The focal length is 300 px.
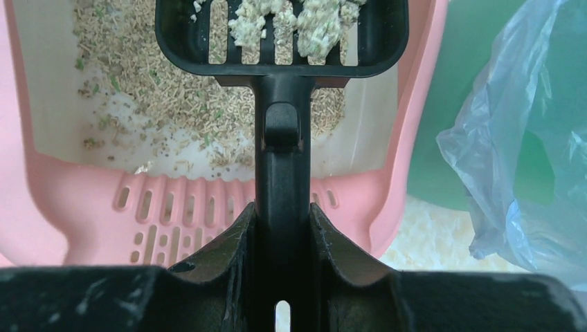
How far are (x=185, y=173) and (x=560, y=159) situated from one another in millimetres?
248

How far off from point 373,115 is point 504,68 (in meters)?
0.132

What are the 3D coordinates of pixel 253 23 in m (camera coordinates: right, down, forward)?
(-0.018, -0.066, 0.136)

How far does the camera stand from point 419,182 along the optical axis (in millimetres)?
306

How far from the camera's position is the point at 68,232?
144 millimetres

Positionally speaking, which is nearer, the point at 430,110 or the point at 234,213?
the point at 234,213

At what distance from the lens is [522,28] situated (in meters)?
0.140

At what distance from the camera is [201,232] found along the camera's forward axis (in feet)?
0.581

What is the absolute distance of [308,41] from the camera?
5.25 inches

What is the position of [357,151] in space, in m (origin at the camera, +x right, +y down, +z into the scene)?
(0.062, -0.016, 0.290)

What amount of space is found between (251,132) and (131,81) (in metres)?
0.106

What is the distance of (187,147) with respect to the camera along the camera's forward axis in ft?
0.841

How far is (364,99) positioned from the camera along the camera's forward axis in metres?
0.290

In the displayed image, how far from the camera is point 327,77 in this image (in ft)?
0.399

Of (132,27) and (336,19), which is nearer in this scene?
(336,19)

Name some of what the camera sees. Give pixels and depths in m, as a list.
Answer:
- litter box (62, 207): 0.146 m

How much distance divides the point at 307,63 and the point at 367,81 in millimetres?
169

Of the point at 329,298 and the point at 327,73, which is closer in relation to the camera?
the point at 329,298
